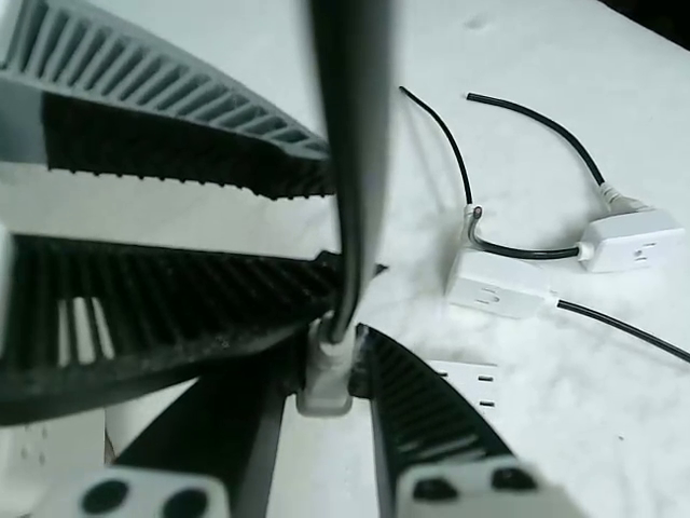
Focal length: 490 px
> Give me the depth of the spot at pixel (278, 266). (in millimeters)
101 mm.
> Find out if the small white plug at (325, 379) is farther than 70 mm from the camera
(yes/no)
Yes.
> Quick one: depth of the spot at pixel (203, 462)? (in millimeters)
80 mm.
> What is the distance between the camera and the spot at pixel (44, 192)? (in millimeters)
316 mm.
> Is the spot at pixel (645, 282) in front of the spot at pixel (270, 59), as seen from the camera? (yes/no)
Yes.
> I'd like the distance from the camera to the spot at pixel (530, 295). (in millimeters)
267 mm.
